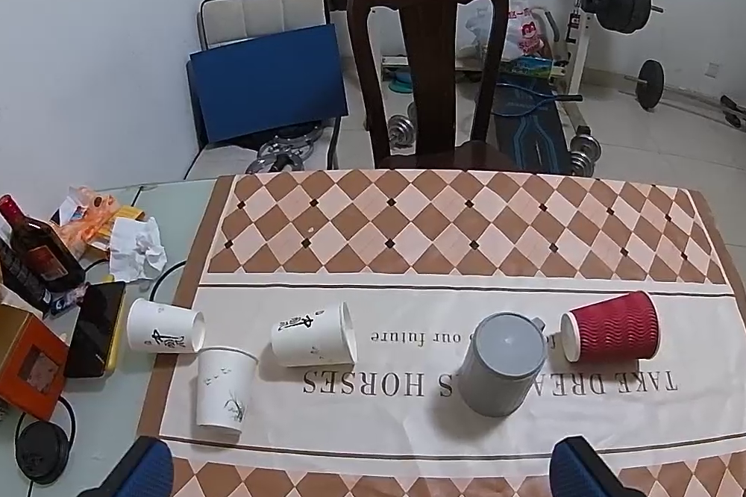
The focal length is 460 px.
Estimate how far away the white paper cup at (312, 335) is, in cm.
54.4
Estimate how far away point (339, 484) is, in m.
0.494
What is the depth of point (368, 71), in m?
1.087
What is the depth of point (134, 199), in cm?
79.7
